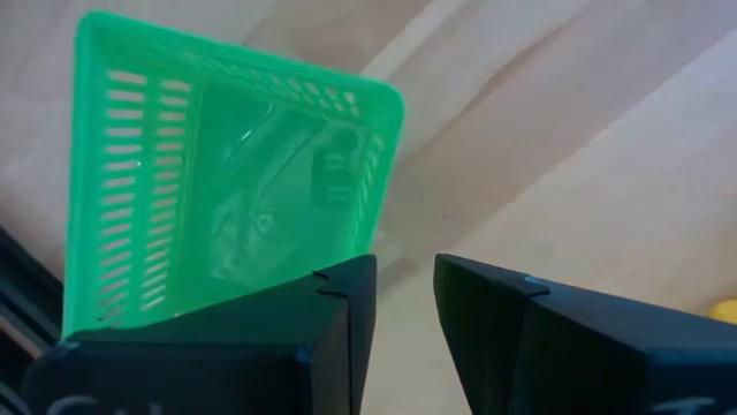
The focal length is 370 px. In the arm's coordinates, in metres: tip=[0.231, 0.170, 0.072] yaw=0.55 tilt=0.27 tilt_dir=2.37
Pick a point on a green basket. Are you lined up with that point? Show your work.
Green basket: pixel (236, 140)
Going straight down, the gripper lands at: (403, 234)
Error right in the image ≈ -0.082 m
Error up in the image ≈ 0.048 m
Image right, in the arm's axes = (cos(yaw), sin(yaw)) = (cos(0.55), sin(0.55)) = (0.853, 0.523)
Image up, in the arm's axes = (-sin(yaw), cos(yaw)) = (-0.523, 0.853)
Move = error right × image right + error up × image up = -0.082 × (0.853, 0.523) + 0.048 × (-0.523, 0.853) = (-0.095, -0.002) m
Target = tip + move = (0.231, 0.170) + (-0.095, -0.002) = (0.136, 0.168) m
Distance to move = √((-0.095)² + (-0.002)²) = 0.095 m
Lined up (within 0.02 m)? 0.095 ≥ 0.02, so no
